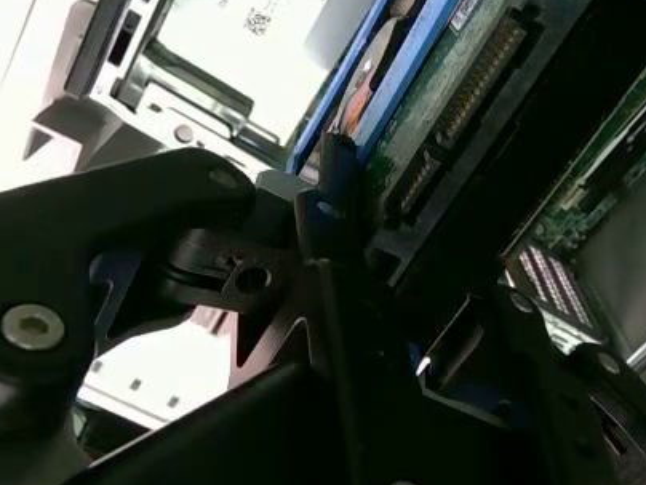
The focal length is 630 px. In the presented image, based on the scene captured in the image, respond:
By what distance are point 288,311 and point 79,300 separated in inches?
1.38

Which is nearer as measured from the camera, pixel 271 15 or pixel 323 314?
pixel 323 314

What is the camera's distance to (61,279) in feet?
0.256

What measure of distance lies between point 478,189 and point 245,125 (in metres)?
0.210

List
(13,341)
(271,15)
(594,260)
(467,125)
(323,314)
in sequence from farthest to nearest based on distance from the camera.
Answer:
(594,260)
(271,15)
(467,125)
(323,314)
(13,341)

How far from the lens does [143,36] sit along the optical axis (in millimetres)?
281

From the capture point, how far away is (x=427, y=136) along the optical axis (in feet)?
0.377

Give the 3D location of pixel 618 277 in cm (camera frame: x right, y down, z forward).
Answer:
(20.6, 2.5, 43.3)

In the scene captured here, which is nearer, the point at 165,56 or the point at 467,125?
the point at 467,125

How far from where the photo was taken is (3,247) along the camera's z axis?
0.079m

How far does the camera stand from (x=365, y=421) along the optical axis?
2.91 inches

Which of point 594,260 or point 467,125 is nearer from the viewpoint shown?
point 467,125

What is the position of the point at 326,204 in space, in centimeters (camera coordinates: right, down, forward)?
(0.1, -0.7, 12.2)

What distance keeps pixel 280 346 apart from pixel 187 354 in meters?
0.512

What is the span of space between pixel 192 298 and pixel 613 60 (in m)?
0.079

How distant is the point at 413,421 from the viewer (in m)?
0.078

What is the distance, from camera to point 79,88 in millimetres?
290

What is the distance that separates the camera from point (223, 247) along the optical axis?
107 millimetres

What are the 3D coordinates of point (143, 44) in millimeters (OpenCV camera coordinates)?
(-80, -88, 283)

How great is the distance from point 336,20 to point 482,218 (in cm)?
19.3

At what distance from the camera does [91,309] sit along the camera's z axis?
0.077 m

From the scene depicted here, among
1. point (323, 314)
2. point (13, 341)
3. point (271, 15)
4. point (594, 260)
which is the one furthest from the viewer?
point (594, 260)

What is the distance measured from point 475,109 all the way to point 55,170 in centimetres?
45.0
